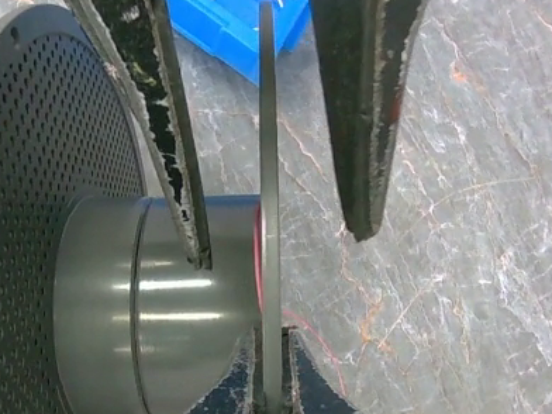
Question for the scene: gripper goes 3 cm ahead in its facing direction — is the dark perforated spool still beyond it? Reply YES or NO.
Answer:
YES
I need to line up with the dark perforated spool. How far sideways? Roughly is fine. Reply in plain English.
Answer:
With respect to the gripper tips, the lateral displacement of the dark perforated spool is 6 cm left.
Tell me which way, left or right, the TCP should go for the blue bin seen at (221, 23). Reply in plain English.
Answer:
Relative to the gripper, the blue bin is on the left.
